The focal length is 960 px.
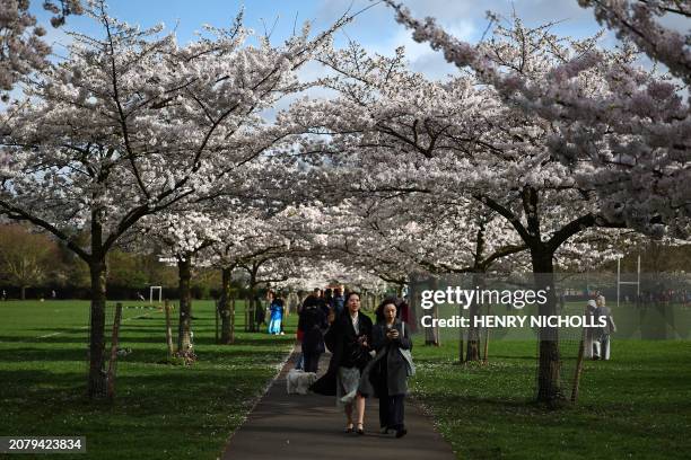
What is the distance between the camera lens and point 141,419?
12.5 m

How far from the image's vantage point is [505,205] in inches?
623

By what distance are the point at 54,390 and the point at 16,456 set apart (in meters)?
6.90

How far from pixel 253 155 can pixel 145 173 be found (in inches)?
67.3

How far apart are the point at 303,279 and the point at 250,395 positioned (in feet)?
126

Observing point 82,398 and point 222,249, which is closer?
point 82,398

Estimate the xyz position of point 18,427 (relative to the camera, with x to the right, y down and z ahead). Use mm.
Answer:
(-3873, 2348, 11430)

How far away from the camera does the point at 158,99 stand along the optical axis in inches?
527

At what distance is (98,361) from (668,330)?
3360 cm

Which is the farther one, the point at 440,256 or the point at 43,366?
the point at 440,256

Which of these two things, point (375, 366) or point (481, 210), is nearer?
point (375, 366)

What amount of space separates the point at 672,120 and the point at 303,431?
6.39 metres

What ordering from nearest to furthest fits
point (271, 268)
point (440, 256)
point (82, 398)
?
point (82, 398)
point (440, 256)
point (271, 268)

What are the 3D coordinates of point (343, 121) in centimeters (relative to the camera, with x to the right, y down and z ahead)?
(-3, -176, 1555)

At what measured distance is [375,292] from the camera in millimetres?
67062

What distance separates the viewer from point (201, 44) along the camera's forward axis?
45.1ft

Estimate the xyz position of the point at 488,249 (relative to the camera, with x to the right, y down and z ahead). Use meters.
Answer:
(4.34, 0.60, 29.28)

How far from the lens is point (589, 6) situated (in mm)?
7020

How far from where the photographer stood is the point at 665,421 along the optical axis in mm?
13406

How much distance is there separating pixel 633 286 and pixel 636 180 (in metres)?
70.2

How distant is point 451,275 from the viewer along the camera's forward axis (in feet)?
104

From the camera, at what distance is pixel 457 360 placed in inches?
1021

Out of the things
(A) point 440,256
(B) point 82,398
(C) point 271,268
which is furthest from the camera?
(C) point 271,268
